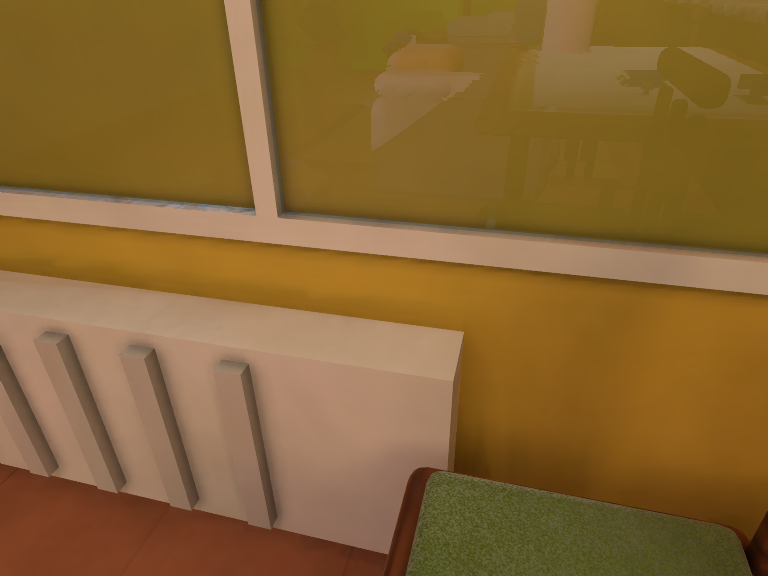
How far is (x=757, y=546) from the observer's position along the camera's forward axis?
56.8 centimetres

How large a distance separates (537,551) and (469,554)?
2.93 inches

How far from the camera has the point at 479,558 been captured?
56.8 centimetres

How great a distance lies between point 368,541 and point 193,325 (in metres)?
0.545

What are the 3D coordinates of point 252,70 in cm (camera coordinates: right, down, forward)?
(-19.5, -32.2, 78.0)

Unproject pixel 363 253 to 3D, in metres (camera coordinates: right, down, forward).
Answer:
(-0.036, -0.061, 0.925)

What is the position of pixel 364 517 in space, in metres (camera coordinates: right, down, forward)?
(-0.037, 0.439, 1.008)

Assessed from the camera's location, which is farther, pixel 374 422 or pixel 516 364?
pixel 516 364

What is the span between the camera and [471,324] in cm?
94.2

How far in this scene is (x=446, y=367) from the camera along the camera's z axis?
0.813m

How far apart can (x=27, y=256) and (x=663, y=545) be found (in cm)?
126.9

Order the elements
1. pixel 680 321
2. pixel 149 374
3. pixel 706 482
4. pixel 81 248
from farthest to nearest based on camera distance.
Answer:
pixel 81 248
pixel 706 482
pixel 149 374
pixel 680 321

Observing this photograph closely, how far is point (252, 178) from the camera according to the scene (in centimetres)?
87.2

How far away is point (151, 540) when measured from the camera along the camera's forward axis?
1.171m

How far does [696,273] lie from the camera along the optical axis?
765 millimetres

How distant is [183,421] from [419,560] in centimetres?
60.4

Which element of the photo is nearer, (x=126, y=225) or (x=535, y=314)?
(x=535, y=314)

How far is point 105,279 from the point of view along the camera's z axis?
44.03 inches

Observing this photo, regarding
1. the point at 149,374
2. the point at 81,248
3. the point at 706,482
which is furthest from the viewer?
the point at 81,248

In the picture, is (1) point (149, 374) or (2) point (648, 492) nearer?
(1) point (149, 374)

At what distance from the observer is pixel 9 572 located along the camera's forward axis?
111.3cm

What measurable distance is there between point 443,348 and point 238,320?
1.201 ft

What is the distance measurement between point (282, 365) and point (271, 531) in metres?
0.540
